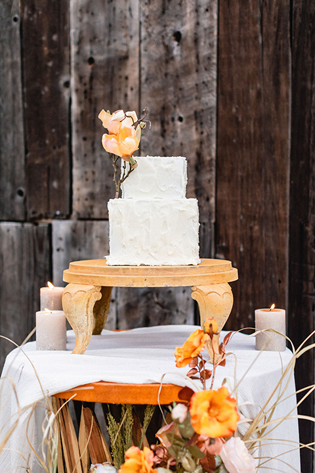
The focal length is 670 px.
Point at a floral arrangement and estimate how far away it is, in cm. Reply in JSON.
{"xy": [122, 140], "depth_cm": 165.1}
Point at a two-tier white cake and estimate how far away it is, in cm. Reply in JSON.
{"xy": [154, 217], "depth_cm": 163.1}
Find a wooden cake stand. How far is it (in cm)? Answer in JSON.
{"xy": [105, 278], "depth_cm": 157.5}
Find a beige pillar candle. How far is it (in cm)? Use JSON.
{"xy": [273, 323], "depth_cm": 167.4}
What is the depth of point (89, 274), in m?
1.593
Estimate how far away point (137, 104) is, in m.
2.198
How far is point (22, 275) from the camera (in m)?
2.268
